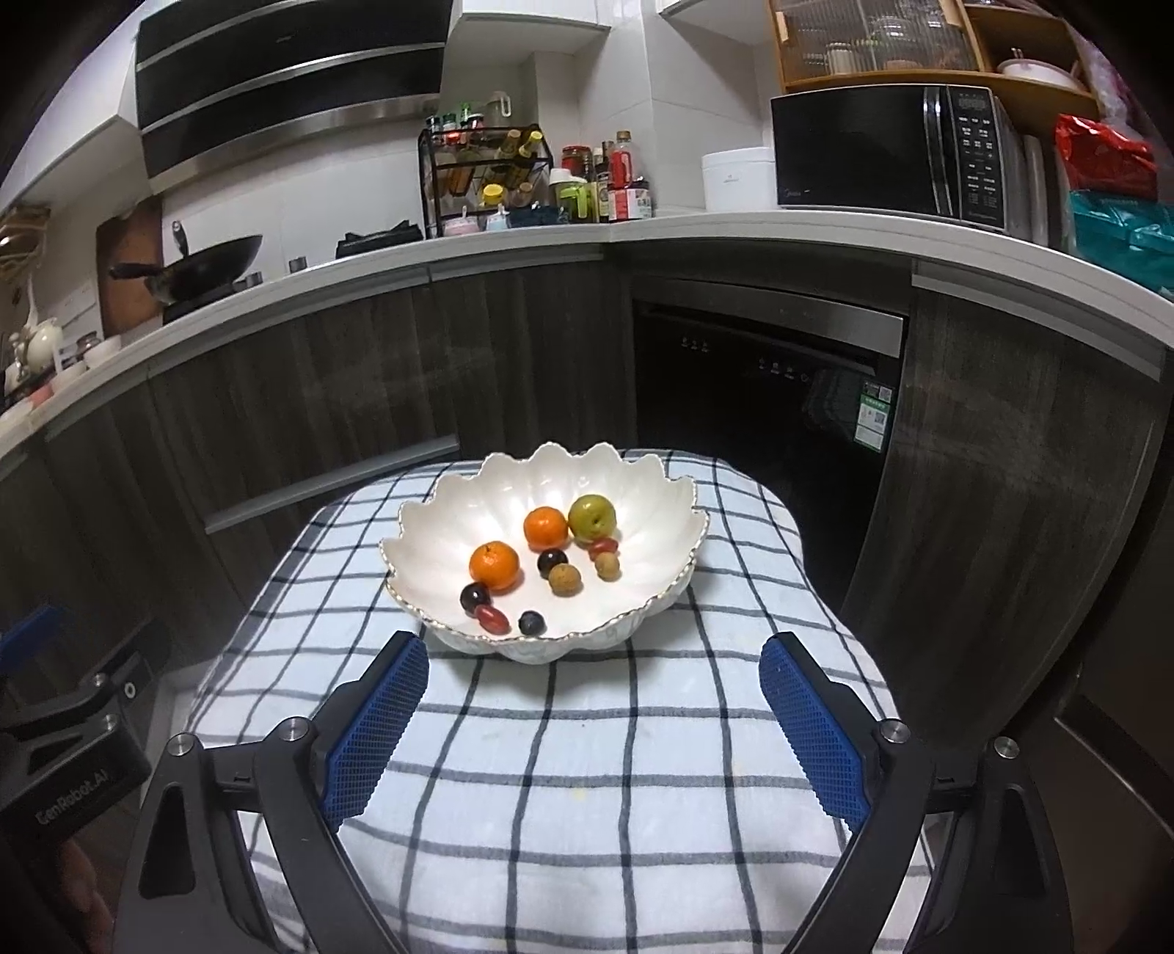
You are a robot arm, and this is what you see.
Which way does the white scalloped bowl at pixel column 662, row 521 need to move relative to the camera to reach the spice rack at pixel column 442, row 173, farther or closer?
farther
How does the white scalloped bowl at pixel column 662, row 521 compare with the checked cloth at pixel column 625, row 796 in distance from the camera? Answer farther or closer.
farther
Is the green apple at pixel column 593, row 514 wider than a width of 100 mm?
No.
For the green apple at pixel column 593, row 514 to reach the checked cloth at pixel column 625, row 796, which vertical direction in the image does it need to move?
down
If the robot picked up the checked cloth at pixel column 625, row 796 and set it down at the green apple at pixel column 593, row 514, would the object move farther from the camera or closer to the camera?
farther
